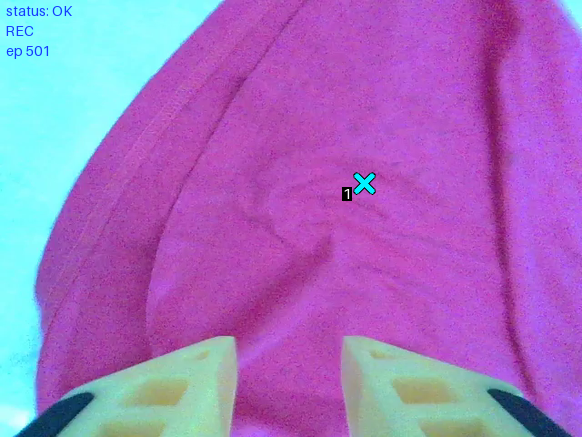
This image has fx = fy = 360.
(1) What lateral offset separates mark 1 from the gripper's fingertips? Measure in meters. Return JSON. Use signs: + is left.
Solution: {"left_m": -0.052}
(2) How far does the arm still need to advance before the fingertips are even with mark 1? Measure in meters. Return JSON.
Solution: {"answer_m": 0.156}
